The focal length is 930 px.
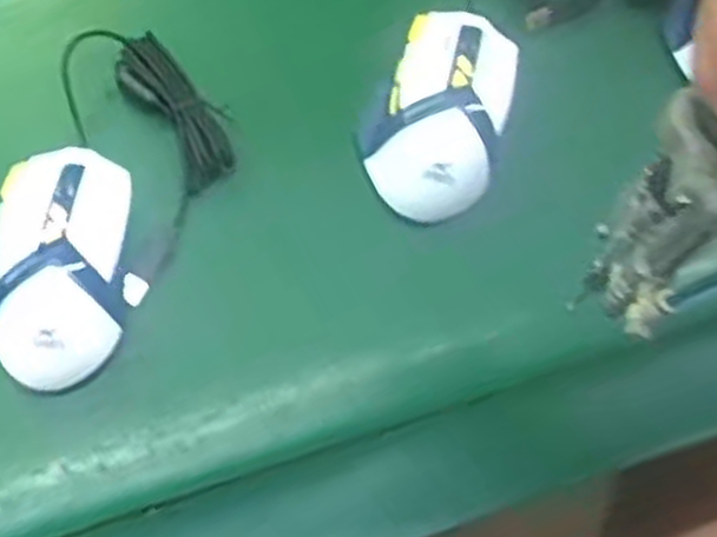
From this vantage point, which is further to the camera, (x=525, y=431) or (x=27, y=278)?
(x=525, y=431)

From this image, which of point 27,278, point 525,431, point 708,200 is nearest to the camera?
point 708,200

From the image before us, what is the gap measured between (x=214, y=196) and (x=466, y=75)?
150 millimetres

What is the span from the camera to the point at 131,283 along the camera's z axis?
0.478 meters

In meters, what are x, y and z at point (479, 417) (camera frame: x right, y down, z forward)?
(0.060, 0.075, 0.494)

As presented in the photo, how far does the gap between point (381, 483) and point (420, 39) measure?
23.9 centimetres

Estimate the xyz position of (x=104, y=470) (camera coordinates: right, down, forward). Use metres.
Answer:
(-0.123, 0.098, 0.445)

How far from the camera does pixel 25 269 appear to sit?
43.4cm

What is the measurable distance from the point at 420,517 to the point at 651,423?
0.431ft

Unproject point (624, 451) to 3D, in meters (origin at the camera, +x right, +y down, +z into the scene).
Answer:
(0.132, 0.092, 0.503)

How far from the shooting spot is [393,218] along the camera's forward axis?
1.700 ft

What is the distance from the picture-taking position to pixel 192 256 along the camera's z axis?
49.2cm

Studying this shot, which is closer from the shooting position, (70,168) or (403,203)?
(70,168)

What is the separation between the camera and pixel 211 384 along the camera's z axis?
0.481m

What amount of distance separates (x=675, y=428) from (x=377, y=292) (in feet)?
0.533

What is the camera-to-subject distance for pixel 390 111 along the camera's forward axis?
0.512m

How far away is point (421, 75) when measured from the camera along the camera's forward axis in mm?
508

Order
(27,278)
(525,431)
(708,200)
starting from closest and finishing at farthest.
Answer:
(708,200), (27,278), (525,431)

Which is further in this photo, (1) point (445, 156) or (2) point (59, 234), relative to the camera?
(1) point (445, 156)

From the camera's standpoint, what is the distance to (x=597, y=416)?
0.506 meters

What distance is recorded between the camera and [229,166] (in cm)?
50.3

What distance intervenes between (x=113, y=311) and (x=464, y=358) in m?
0.182

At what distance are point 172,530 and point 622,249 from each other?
24.0 cm
